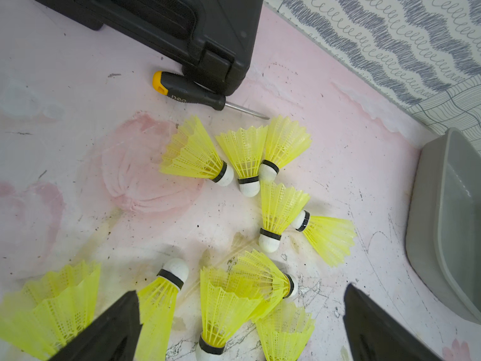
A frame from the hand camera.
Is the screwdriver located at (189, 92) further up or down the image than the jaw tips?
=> up
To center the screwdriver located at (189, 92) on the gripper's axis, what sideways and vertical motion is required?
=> 6.2 cm to the left, then 6.4 cm up
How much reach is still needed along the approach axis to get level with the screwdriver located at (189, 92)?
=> 20.5 cm
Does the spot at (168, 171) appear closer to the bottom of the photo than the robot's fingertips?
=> no
